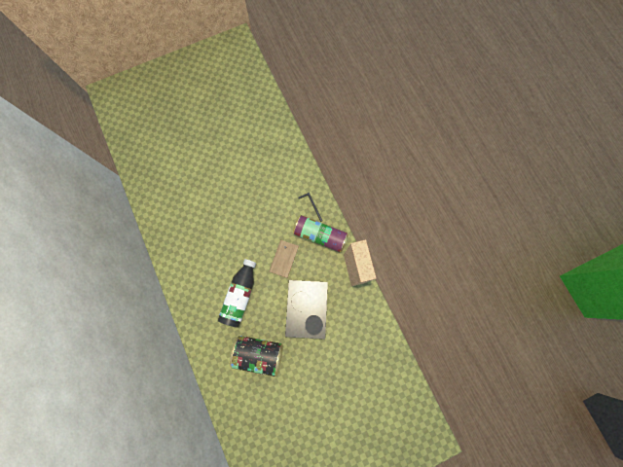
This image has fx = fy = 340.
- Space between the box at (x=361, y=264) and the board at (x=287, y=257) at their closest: 11.7 cm
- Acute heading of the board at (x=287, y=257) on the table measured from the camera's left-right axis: 71 deg
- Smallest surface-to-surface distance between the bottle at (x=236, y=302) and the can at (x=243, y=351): 1.9 cm
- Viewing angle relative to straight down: 12 deg
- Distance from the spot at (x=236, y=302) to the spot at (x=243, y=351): 11.4 cm
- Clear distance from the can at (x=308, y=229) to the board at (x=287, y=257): 2.4 cm
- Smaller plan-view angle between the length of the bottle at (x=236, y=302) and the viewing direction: 17 deg
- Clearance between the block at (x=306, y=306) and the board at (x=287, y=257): 0.9 cm
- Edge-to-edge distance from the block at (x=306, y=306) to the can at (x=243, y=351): 1.7 cm
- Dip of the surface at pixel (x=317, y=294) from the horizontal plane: 0 deg
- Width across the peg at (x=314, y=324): 4.1 cm
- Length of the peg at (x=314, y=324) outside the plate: 4.3 cm
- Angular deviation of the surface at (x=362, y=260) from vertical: 90 deg
